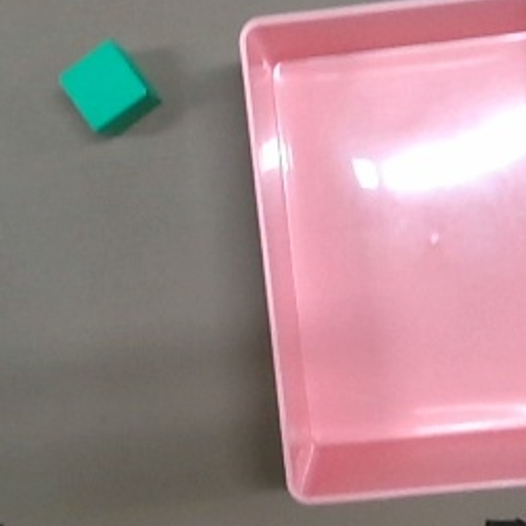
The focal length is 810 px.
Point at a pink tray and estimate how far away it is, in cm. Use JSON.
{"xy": [443, 165], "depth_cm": 61.7}
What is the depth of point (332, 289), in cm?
62.8
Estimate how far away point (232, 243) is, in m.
0.631
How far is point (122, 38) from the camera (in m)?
0.631
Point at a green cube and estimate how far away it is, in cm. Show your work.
Position in the image: (109, 90)
Edges: (83, 56), (132, 121)
Apparent span = √((132 - 83)² + (121 - 56)²) = 81 px
Actual span ≈ 5.7 cm
Distance from the camera = focal length · actual span / apparent span = 810 · 5.7 / 81 = 57.0 cm
